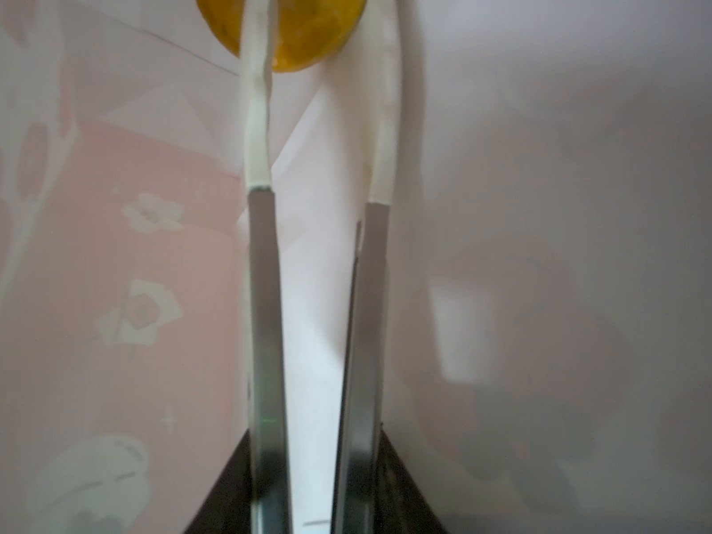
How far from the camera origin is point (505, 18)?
0.267 ft

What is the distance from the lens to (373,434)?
0.259 feet

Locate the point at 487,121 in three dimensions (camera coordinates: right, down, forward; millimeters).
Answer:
(34, -36, 84)

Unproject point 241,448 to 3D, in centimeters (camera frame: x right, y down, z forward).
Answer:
(-3.0, 4.4, 7.3)

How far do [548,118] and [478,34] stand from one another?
2.9 centimetres

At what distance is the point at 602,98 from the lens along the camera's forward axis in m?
0.071

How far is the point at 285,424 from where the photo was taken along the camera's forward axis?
7.5 cm

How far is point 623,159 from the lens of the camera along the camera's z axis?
0.228 ft

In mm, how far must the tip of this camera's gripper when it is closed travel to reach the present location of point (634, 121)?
107

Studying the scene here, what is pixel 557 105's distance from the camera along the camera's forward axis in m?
0.075

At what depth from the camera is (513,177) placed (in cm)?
8.1

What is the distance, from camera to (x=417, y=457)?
0.112 m

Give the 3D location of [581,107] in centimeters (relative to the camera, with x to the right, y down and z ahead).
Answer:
(4.8, -3.2, 7.3)

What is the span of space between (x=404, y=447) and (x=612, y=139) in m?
0.106

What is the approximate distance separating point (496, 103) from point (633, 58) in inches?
0.94

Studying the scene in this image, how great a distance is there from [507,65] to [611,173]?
0.113 feet

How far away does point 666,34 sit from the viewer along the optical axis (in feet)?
0.214

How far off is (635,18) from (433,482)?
0.126 metres

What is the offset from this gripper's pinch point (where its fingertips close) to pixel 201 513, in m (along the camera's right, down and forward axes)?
(-0.017, -0.005, -0.037)
